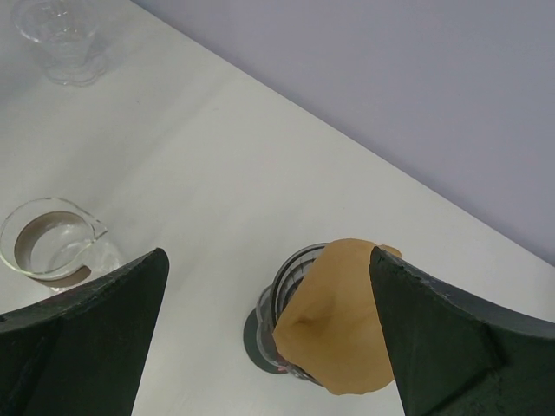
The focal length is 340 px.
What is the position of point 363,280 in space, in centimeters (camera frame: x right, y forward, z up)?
(5.8, 22.8, -4.7)

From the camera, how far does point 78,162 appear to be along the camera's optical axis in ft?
1.534

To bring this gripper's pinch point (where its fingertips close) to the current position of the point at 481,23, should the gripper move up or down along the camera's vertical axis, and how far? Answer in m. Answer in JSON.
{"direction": "up", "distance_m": 0.234}

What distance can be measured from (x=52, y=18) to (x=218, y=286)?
0.494 metres

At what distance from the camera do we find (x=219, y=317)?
42.7 centimetres

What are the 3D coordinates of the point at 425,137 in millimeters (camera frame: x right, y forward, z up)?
(235, 538, 117)

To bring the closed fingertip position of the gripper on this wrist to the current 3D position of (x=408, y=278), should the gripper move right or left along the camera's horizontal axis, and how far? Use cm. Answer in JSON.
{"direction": "right", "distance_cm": 4.6}

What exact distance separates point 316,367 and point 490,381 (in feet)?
0.490

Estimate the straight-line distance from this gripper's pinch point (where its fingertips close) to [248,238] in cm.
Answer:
33.4

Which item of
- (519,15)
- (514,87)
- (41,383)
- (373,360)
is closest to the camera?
(41,383)

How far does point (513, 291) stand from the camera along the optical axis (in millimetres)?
549

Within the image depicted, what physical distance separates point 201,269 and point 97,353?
14.33 inches

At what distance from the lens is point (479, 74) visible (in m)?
0.426

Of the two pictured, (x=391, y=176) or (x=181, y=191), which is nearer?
(x=181, y=191)

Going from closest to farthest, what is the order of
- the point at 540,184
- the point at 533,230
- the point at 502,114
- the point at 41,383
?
the point at 41,383
the point at 502,114
the point at 540,184
the point at 533,230

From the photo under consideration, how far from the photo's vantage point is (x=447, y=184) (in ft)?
1.926

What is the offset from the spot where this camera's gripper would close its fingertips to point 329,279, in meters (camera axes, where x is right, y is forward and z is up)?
(0.038, 0.077, -0.025)

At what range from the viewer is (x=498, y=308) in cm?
8.7

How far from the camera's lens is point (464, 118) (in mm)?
480

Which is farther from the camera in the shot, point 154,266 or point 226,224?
point 226,224

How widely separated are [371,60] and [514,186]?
29.7 cm

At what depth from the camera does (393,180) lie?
23.12 inches

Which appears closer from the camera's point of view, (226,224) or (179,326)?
(179,326)

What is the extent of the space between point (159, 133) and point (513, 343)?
0.527 m

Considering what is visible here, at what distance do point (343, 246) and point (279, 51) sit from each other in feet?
1.404

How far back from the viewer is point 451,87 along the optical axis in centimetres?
45.7

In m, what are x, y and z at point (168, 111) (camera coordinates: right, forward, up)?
(-0.173, 0.538, 0.158)
